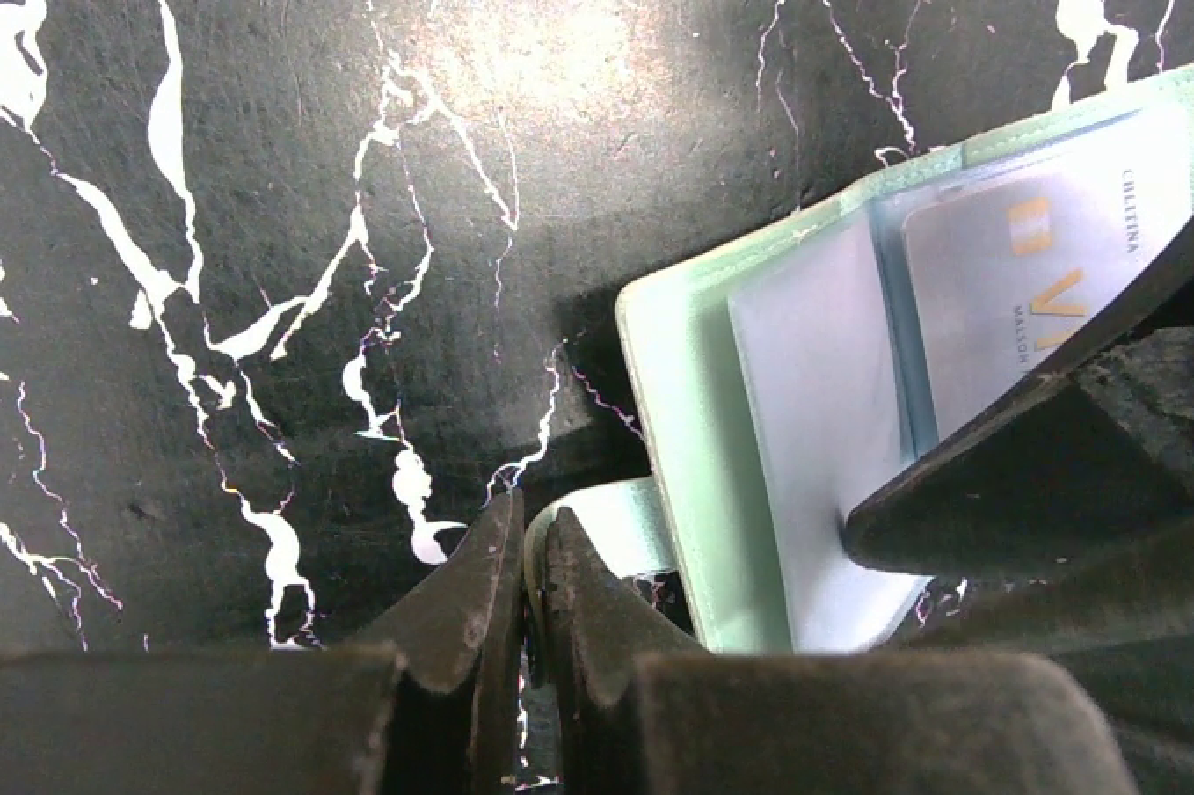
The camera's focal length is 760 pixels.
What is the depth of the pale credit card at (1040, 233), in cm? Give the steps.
Real span ≈ 7.3 cm
Edges: (922, 332), (1183, 115)
Apparent span = √((1183 − 922)² + (332 − 115)²) = 339 px
Depth = focal length × real span / apparent span = 760 × 7.3 / 339 = 16.4 cm
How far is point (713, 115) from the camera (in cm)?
16.1
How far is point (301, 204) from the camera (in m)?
0.154
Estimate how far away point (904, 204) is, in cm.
16.5
